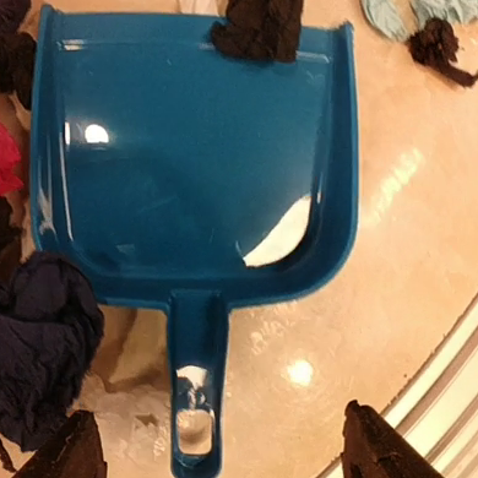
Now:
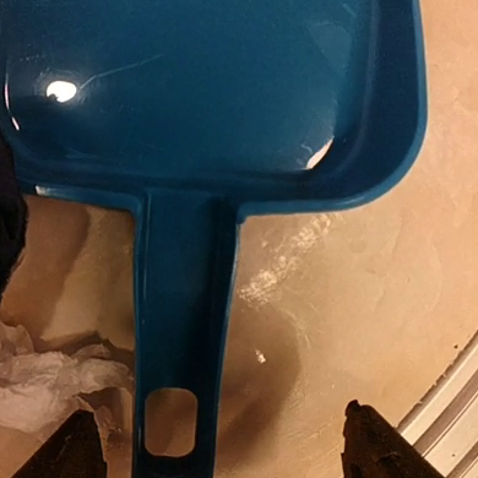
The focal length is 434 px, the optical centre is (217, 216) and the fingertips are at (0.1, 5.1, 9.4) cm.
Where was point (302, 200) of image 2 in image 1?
[271, 293]
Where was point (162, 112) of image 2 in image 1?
[180, 235]
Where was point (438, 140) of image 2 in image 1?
[383, 226]
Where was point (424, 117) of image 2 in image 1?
[355, 222]
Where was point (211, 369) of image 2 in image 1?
[218, 398]
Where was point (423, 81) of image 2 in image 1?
[356, 195]
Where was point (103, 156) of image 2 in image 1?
[143, 267]
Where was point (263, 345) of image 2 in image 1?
[256, 381]
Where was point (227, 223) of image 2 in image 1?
[221, 312]
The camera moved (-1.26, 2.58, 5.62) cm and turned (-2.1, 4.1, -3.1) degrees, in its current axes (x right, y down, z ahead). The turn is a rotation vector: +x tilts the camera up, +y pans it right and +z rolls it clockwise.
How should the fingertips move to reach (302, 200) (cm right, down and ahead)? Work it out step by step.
Match in image 1: (271, 293)
Lens distortion: small
Corrected for the turn = (271, 293) rotated by (2.1, -4.1, 3.1) degrees = (236, 278)
Disparity in y = 278 - 200 = 78 px
Pixels from centre = 278 - 216 = 62 px
Depth = (focal length * move down - pixels from centre * move ahead) / disparity = (434 * 2.58 - 62 * 5.62) / 78 = (1119.72 - 348.44) / 78 = 771.28 / 78 = 9.9 cm
Right of the camera = (x - centre x) * depth / focal length = (302 - 217) * 9.9 / 434 = 1.9 cm
Down from the camera = (y - centre y) * depth / focal length = (200 - 216) * 9.9 / 434 = -0.4 cm
From the fingertips = (right, down, depth) - fingertips = (1.9, -0.4, 9.9) - (0.1, 5.1, 9.4) = (1.8, -5.5, 0.5) cm
Between the fingers? no
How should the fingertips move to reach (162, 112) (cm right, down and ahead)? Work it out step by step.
Match in image 1: (180, 235)
Lens distortion: small
Corrected for the turn = (180, 235) rotated by (2.1, -4.1, 3.1) degrees = (148, 216)
Disparity in y = 216 - 112 = 104 px
Pixels from centre = 216 - 216 = 0 px
Depth = (focal length * move down - pixels from centre * move ahead) / disparity = (434 * 2.58 - 0 * 5.62) / 104 = (1119.72 - 0) / 104 = 1119.72 / 104 = 10.8 cm
Right of the camera = (x - centre x) * depth / focal length = (162 - 217) * 10.8 / 434 = -1.4 cm
Down from the camera = (y - centre y) * depth / focal length = (112 - 216) * 10.8 / 434 = -2.6 cm
From the fingertips = (right, down, depth) - fingertips = (-1.4, -2.6, 10.8) - (0.1, 5.1, 9.4) = (-1.5, -7.7, 1.4) cm
Between the fingers? no
